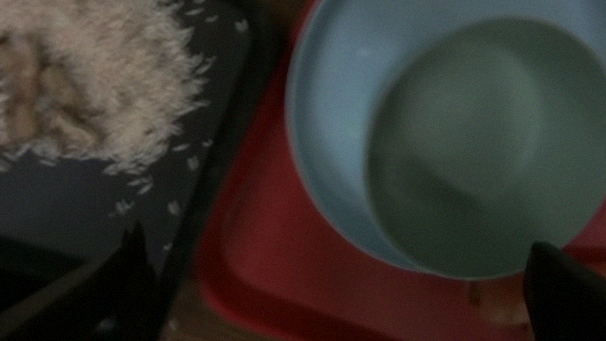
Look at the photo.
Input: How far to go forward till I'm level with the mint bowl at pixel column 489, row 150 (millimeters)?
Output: 134
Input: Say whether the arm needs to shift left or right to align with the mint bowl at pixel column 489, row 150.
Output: right
